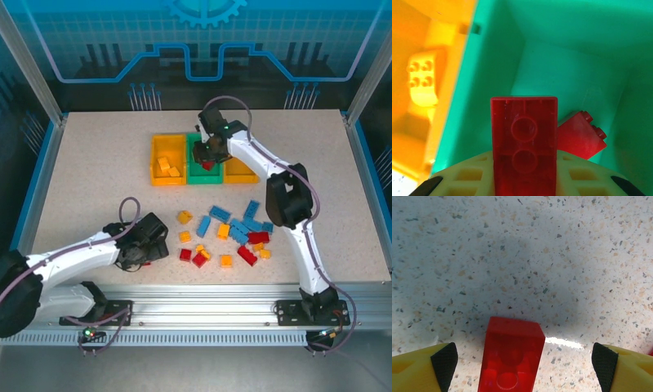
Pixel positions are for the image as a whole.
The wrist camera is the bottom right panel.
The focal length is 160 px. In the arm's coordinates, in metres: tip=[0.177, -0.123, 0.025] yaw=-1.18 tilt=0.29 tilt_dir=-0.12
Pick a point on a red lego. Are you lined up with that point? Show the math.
Red lego: at (512, 355)
Spot straight below the gripper: (524, 352)
Offset right in the picture ≈ -0.007 m
Offset up in the picture ≈ 0.002 m
Picture right, in the arm's axes = (cos(yaw), sin(yaw)) = (cos(-1.18), sin(-1.18)) = (0.381, -0.925)
Picture up, in the arm's axes = (-sin(yaw), cos(yaw)) = (0.925, 0.381)
Move = offset right × picture right + offset up × picture up = -0.007 × (0.381, -0.925) + 0.002 × (0.925, 0.381) = (-0.001, 0.007) m
Goal = tip + move = (0.177, -0.123) + (-0.001, 0.007) = (0.176, -0.116) m
Distance to move = √((-0.001)² + 0.007²) = 0.007 m
Lined up (within 0.02 m)? 0.007 < 0.02, so yes
